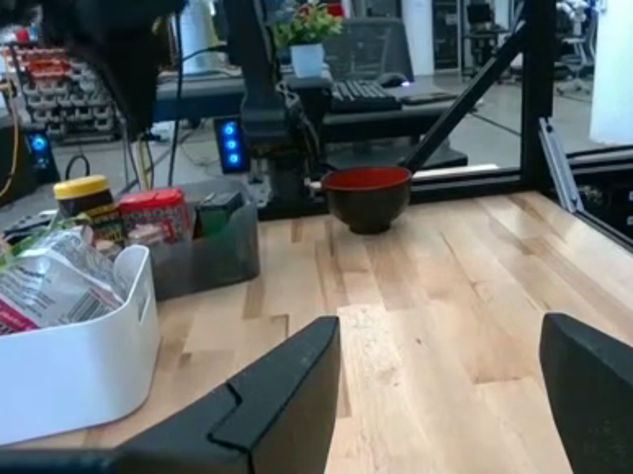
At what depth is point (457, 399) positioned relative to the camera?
1.150 feet

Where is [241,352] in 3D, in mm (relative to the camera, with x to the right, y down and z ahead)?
(-60, 95, 449)

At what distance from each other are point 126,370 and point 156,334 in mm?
83

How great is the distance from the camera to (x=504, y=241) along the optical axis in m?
0.601

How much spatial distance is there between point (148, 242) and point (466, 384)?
0.355 m

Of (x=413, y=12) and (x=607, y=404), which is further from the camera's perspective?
(x=413, y=12)

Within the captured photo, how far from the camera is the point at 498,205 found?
72.5 centimetres

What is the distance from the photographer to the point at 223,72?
4.814 feet

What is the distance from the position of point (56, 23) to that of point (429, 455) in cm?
39.0

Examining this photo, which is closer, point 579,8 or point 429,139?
point 429,139

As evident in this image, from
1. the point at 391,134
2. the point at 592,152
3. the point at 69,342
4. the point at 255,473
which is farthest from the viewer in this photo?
the point at 391,134

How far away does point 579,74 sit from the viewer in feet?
14.350

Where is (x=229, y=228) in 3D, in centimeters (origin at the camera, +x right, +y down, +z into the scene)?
(-8.5, -0.9, 55.6)

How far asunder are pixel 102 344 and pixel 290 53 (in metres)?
1.025

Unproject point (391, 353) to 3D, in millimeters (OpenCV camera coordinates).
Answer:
(61, 93, 416)

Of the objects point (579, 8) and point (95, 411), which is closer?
point (95, 411)

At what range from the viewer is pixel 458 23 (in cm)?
394.3

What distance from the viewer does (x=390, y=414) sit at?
13.76 inches

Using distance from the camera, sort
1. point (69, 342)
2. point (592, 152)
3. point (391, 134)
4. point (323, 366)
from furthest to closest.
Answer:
point (391, 134), point (592, 152), point (69, 342), point (323, 366)

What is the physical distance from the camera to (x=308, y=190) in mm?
777

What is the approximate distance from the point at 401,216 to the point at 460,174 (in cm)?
15.9

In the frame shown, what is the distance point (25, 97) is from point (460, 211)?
520.8 centimetres

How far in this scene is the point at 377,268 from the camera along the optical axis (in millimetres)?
570
